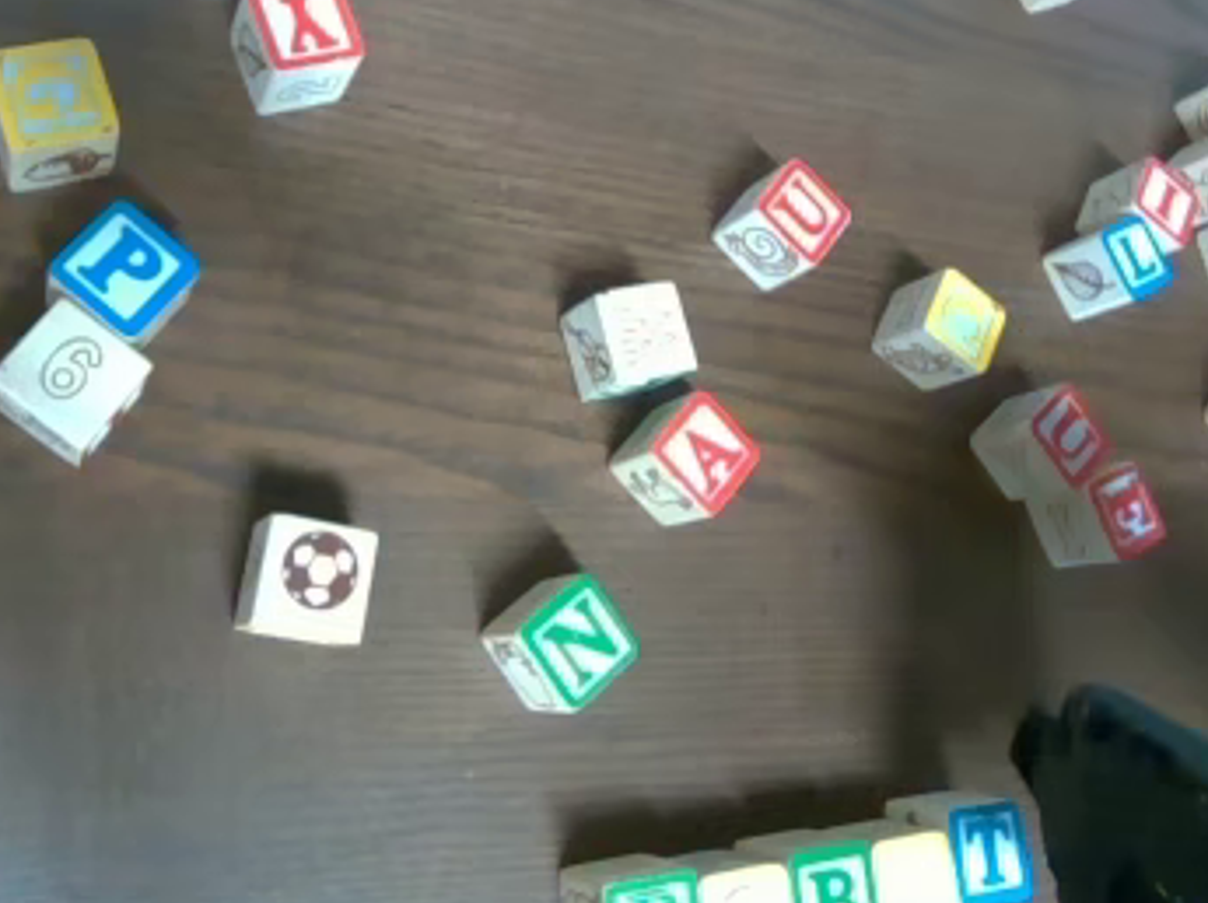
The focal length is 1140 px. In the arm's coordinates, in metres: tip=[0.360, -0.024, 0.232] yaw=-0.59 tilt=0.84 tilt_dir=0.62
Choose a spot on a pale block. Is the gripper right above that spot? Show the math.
Pale block: pixel (313, 558)
Where the gripper would land: (147, 729)
Gap right in the image: about 0.035 m
Gap up in the image: about 0.045 m
Image right, in the arm's axes = (cos(yaw), sin(yaw)) = (cos(-0.59), sin(-0.59)) = (0.831, -0.556)
Image up, in the arm's axes = (-sin(yaw), cos(yaw)) = (0.556, 0.831)
Move = gap right * image right + gap up * image up = 0.035 * (0.831, -0.556) + 0.045 * (0.556, 0.831) = (0.054, 0.018) m
Goal = tip + move = (0.360, -0.024) + (0.054, 0.018) = (0.414, -0.006) m
Length of the move = sqrt(0.054^2 + 0.018^2) = 0.057 m
Lined up (within 0.02 m)? 0.057 >= 0.02, so no
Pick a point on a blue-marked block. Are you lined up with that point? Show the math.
Blue-marked block: pixel (127, 274)
Where the gripper would land: (147, 729)
Gap right in the image: about -0.020 m
Gap up in the image: about 0.116 m
Image right, in the arm's axes = (cos(yaw), sin(yaw)) = (cos(-0.59), sin(-0.59)) = (0.831, -0.556)
Image up, in the arm's axes = (-sin(yaw), cos(yaw)) = (0.556, 0.831)
Move = gap right * image right + gap up * image up = -0.020 * (0.831, -0.556) + 0.116 * (0.556, 0.831) = (0.048, 0.108) m
Goal = tip + move = (0.360, -0.024) + (0.048, 0.108) = (0.408, 0.084) m
Length of the move = sqrt(0.048^2 + 0.108^2) = 0.118 m
Lined up (within 0.02 m)? 0.118 >= 0.02, so no
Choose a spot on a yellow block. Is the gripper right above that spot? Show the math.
Yellow block: pixel (47, 92)
Where the gripper would land: (147, 729)
Gap right in the image: about -0.047 m
Gap up in the image: about 0.166 m
Image right, in the arm's axes = (cos(yaw), sin(yaw)) = (cos(-0.59), sin(-0.59)) = (0.831, -0.556)
Image up, in the arm's axes = (-sin(yaw), cos(yaw)) = (0.556, 0.831)
Move = gap right * image right + gap up * image up = -0.047 * (0.831, -0.556) + 0.166 * (0.556, 0.831) = (0.053, 0.164) m
Goal = tip + move = (0.360, -0.024) + (0.053, 0.164) = (0.413, 0.140) m
Length of the move = sqrt(0.053^2 + 0.164^2) = 0.172 m
Lined up (within 0.02 m)? 0.172 >= 0.02, so no
